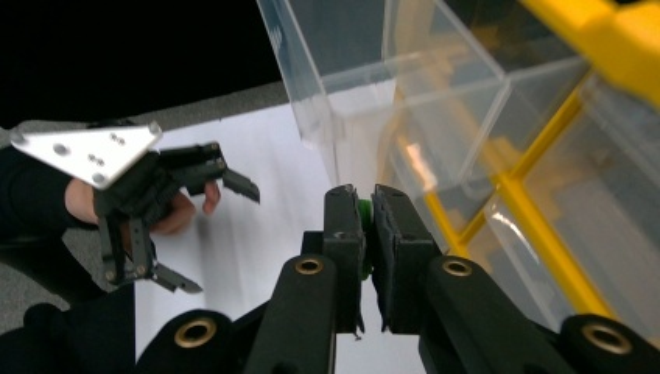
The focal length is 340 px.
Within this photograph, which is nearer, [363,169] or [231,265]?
[363,169]

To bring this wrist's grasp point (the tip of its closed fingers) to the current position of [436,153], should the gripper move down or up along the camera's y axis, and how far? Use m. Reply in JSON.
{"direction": "up", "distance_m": 0.022}

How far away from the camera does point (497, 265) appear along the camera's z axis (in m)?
0.23

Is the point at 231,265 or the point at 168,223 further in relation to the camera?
the point at 231,265

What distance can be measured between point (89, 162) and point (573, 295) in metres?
0.31

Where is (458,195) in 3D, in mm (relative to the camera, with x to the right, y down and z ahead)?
(99, 7, 259)

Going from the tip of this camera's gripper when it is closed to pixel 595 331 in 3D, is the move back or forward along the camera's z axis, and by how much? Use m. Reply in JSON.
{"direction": "back", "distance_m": 0.059}

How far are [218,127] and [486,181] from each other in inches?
15.56

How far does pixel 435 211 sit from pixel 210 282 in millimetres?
258

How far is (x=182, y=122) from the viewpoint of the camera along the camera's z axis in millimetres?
1219

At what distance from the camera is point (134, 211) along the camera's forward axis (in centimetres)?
27.9

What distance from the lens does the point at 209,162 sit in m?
0.32

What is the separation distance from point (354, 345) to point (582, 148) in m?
0.28

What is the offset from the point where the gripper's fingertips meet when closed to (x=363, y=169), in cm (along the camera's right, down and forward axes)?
(0.6, -1.5, 4.1)

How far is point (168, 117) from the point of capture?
1233 mm

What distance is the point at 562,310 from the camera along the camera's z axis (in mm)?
173

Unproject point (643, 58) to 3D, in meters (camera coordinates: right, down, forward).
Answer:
(0.096, -0.039, 0.103)

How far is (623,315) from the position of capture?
147mm

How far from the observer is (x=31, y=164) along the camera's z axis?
0.34 metres

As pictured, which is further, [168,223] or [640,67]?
[168,223]

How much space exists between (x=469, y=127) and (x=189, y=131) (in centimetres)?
43.7

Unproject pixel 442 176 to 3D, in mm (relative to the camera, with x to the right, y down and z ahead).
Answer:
(60, -5, 179)

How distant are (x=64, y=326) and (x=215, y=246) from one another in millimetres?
208

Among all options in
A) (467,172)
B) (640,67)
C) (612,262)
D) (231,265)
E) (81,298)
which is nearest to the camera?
(640,67)

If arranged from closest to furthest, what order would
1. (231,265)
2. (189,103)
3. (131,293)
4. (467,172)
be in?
(467,172) < (231,265) < (131,293) < (189,103)

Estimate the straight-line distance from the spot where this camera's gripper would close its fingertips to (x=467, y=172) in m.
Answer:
0.10

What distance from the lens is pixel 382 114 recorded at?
0.408ft
